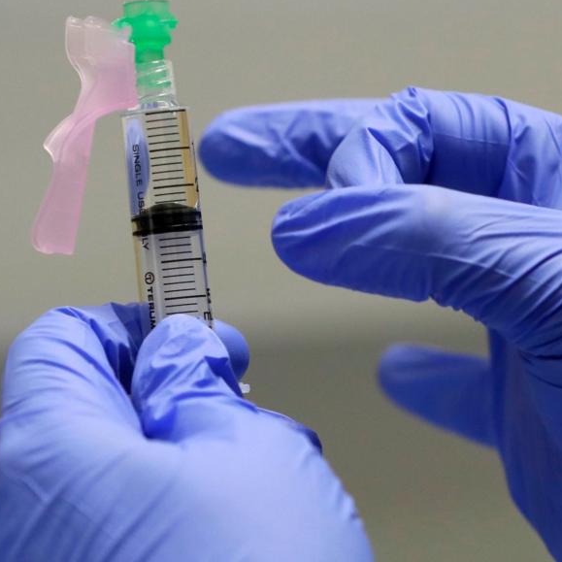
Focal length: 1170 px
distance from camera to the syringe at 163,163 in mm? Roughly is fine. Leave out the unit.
179
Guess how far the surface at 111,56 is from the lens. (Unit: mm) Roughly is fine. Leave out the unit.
177
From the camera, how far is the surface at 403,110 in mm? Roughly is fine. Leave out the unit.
207
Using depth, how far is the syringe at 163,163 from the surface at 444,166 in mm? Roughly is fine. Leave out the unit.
60
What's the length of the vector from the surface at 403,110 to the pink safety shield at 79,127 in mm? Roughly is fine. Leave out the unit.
64
